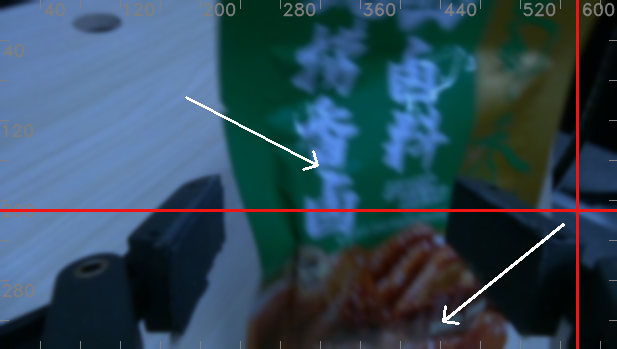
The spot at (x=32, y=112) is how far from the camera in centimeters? 26.4 cm.
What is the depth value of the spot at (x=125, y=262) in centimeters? 6.4 cm.
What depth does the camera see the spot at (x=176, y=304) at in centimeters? 6.8 cm.
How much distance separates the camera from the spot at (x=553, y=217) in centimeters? 114.1 cm.
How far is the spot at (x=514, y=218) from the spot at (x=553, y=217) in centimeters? 136.9 cm.
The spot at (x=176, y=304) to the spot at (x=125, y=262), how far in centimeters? 1.4 cm.
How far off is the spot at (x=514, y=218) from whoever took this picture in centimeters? 7.3 cm.
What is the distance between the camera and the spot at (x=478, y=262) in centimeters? 8.6 cm.
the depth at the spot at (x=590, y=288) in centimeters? 6.2 cm.
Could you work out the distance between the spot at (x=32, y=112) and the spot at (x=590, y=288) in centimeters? 35.9 cm.
